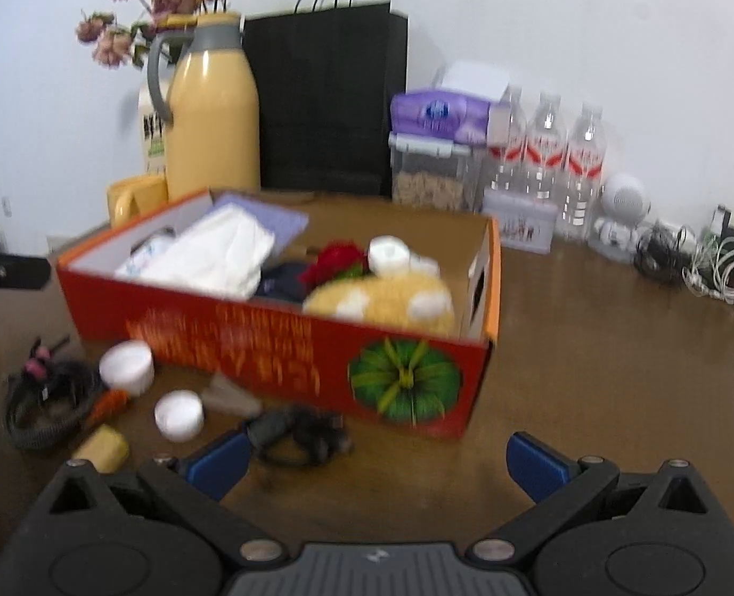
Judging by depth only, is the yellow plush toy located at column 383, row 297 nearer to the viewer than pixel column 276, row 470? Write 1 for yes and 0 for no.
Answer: 0
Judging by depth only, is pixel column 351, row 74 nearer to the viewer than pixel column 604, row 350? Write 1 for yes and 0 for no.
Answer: 0
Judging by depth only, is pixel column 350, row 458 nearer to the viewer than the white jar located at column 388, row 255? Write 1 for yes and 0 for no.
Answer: 1
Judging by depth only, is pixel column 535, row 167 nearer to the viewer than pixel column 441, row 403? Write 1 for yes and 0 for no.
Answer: 0
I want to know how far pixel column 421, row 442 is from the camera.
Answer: Somewhere near 21.0 cm.
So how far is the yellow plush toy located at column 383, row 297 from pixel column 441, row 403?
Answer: Estimated: 7.9 cm.
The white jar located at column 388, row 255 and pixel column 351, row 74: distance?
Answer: Close to 37.1 cm.
